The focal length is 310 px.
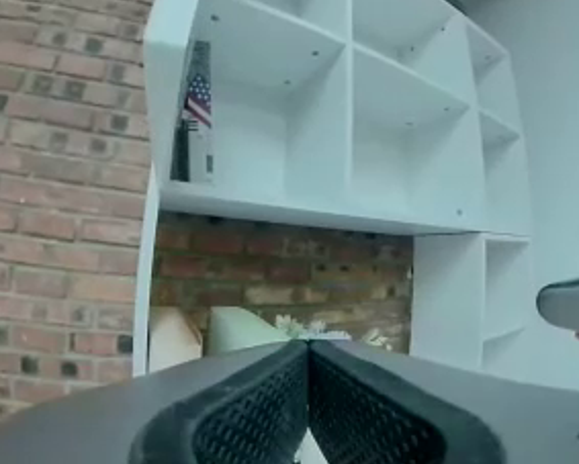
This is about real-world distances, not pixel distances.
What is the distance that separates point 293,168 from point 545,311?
0.544m

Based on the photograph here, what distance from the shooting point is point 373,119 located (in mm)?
807

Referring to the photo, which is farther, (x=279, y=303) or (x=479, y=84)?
(x=479, y=84)

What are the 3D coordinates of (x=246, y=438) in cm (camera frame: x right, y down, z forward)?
(-1.2, 5.8, 8.0)

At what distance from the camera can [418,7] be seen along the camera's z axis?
26.88 inches

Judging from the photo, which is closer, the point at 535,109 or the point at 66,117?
the point at 66,117

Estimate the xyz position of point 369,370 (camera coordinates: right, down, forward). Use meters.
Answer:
(0.024, 0.043, 0.091)

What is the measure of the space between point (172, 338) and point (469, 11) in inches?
73.67

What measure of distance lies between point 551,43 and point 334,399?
1.533m

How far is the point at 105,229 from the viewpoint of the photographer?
0.592 meters

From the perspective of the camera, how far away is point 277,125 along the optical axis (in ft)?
2.262

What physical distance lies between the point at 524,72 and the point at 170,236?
1.463 metres

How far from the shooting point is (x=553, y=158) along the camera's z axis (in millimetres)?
918

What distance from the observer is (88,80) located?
1.857ft

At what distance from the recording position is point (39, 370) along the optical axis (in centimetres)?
52.5

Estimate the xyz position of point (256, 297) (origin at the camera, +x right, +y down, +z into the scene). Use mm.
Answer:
(-77, 156, 732)

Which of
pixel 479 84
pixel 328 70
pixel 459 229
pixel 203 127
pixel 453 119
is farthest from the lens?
pixel 479 84

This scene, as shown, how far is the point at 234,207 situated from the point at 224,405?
42.1 cm

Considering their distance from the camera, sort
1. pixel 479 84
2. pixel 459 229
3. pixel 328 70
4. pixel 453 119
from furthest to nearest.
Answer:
pixel 479 84 → pixel 453 119 → pixel 459 229 → pixel 328 70

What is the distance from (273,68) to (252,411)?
0.640 metres

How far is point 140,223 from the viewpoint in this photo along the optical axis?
2.041 feet

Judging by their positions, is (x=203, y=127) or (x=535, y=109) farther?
(x=535, y=109)

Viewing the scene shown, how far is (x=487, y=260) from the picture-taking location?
0.879 meters
